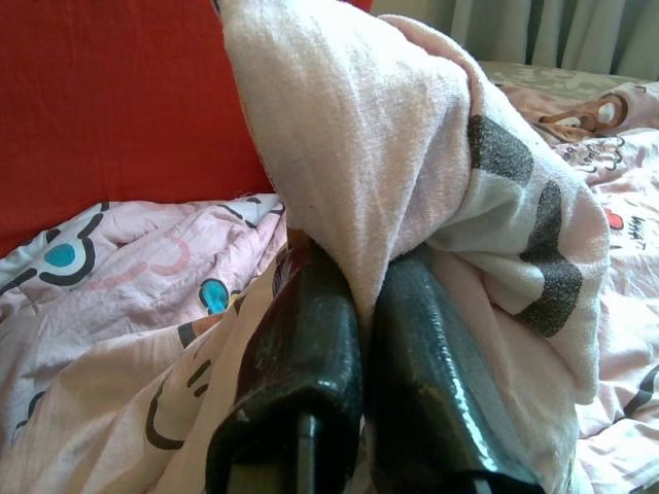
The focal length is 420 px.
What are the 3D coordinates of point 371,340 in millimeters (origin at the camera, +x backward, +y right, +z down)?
(-67, 8, 16)

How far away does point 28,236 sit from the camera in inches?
16.33

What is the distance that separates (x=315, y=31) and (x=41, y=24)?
0.32 m

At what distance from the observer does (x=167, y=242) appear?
460mm

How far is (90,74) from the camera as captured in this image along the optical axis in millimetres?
347

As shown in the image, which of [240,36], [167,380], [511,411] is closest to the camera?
[240,36]

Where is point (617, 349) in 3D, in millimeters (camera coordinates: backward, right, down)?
(-407, 298, 106)

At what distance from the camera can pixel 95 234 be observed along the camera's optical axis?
0.43m

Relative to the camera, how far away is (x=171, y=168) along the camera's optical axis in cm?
50.9

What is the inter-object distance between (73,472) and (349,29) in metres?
0.32

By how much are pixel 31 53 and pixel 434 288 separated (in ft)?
1.19

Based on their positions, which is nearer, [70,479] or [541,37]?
[70,479]

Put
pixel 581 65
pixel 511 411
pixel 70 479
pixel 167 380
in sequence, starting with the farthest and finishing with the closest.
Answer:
1. pixel 581 65
2. pixel 70 479
3. pixel 167 380
4. pixel 511 411

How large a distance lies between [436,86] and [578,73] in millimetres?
1342

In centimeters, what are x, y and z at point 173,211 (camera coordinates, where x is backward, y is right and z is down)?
(-52.6, -19.2, -4.2)

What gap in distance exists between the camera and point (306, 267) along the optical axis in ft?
0.23

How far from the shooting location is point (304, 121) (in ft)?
0.22

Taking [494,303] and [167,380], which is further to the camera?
[167,380]

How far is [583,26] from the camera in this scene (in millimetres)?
1111

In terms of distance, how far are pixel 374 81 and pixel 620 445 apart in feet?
1.43

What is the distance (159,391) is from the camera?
0.620 feet

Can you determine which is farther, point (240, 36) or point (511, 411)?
point (511, 411)

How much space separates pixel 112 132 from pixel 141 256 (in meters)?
0.13
